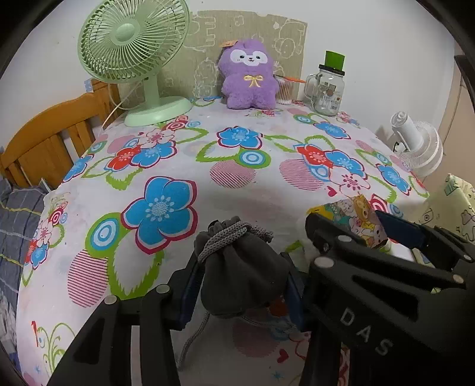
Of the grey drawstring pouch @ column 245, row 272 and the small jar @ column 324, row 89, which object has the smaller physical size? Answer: grey drawstring pouch
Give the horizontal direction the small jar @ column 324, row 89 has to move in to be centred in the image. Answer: left
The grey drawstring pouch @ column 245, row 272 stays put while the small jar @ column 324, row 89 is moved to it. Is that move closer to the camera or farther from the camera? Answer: closer
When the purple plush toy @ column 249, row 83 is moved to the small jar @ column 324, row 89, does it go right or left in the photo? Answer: right
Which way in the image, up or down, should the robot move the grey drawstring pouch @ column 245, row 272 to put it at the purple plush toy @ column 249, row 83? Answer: up
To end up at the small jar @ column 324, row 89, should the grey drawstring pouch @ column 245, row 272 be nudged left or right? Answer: right
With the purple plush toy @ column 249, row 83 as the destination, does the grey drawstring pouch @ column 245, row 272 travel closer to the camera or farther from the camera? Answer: farther
